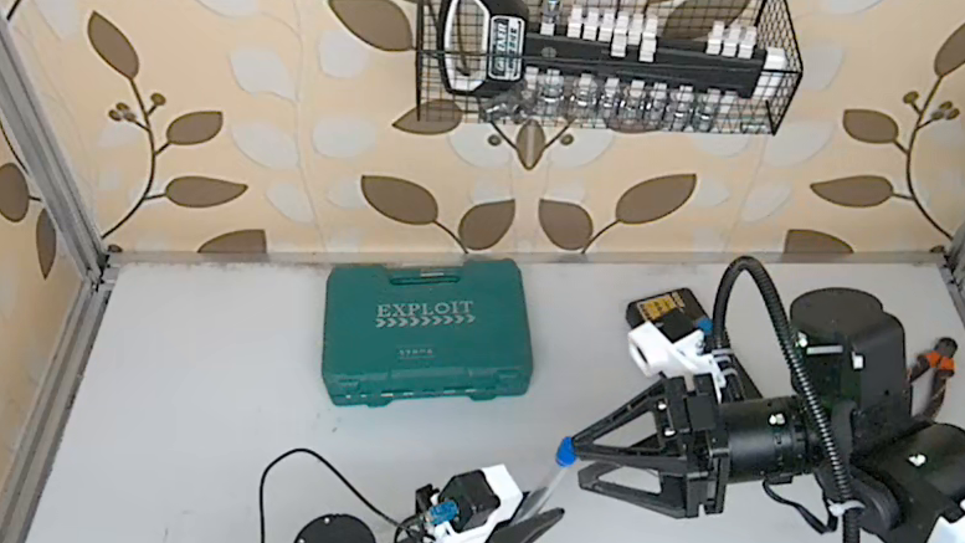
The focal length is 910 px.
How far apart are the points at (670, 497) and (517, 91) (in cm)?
44.3
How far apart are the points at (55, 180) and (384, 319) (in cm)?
45.4
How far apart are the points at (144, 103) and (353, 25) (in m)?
0.277
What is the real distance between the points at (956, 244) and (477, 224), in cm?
64.7
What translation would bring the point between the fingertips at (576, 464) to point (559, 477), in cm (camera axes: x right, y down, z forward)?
-1.2, 1.1, 0.9
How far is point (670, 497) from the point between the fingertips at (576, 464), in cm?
7.2
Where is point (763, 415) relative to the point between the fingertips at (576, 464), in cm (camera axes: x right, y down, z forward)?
12.3, -3.8, -3.6
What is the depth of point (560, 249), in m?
1.264
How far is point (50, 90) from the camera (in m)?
1.074
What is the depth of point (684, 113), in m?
0.892
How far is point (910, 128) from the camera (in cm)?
110.7
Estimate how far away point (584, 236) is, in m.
1.242
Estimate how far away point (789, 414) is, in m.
0.623
